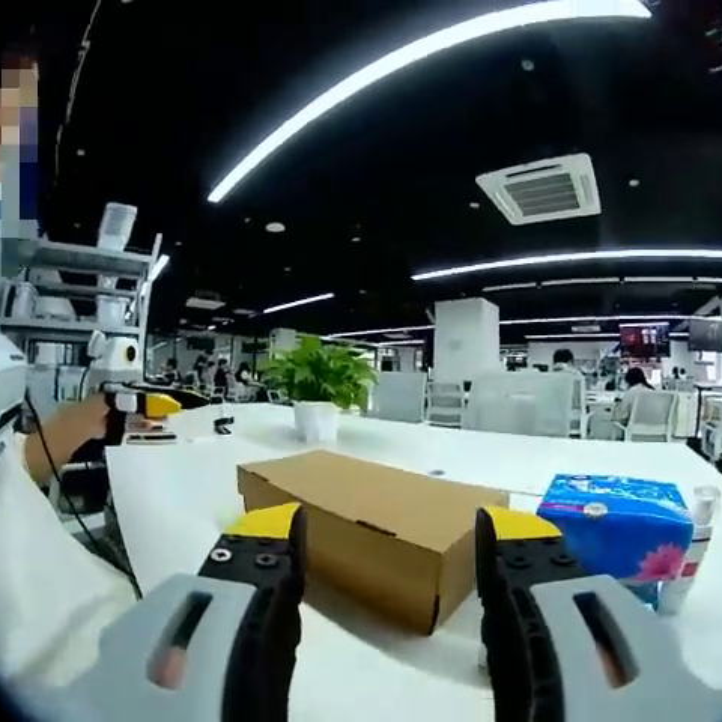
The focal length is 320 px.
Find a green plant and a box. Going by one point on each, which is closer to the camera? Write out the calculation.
Green plant: at (316, 372), depth ~ 93.7 cm
Box: at (390, 530), depth ~ 22.7 cm
Comparison: 22.7 < 93.7
Closer to the camera: box
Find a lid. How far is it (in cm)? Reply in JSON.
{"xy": [423, 510], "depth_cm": 26.8}
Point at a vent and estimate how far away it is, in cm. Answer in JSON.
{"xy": [554, 188], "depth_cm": 198.8}
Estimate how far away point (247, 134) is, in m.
1.821
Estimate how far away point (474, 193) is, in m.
2.581
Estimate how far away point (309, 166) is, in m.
2.314
